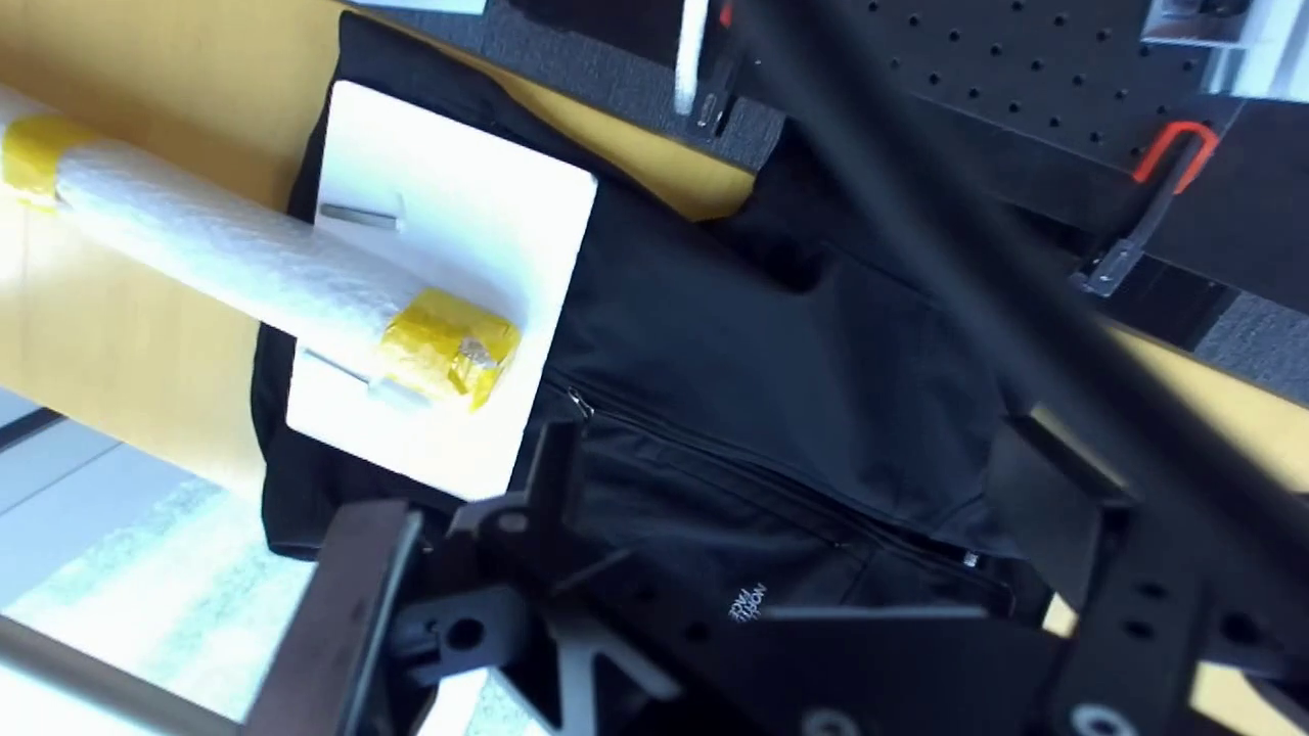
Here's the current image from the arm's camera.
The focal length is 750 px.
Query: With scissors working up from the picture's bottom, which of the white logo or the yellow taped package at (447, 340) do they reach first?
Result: the white logo
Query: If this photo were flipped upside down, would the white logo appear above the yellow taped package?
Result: yes
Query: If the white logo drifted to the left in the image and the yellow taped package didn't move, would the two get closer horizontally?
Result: yes
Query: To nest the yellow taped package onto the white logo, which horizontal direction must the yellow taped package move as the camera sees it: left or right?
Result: right
